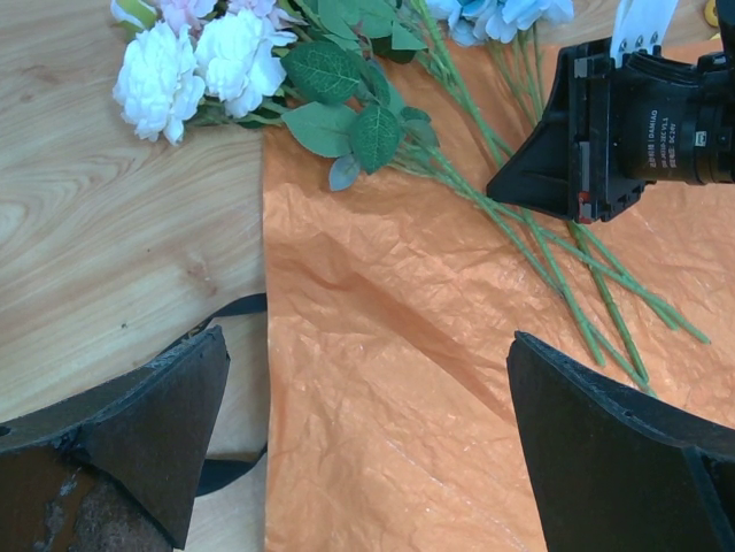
From where the picture was taken, the point at (211,55) is about three hundred fifteen millimetres away.
Between the point at (44,511) and the point at (270,104), the more distant from the lens is the point at (270,104).
The z-distance from the camera to the point at (232,75) is three hundred nineteen millimetres.
The camera sees the point at (312,63) at a depth of three hundred thirteen millimetres.
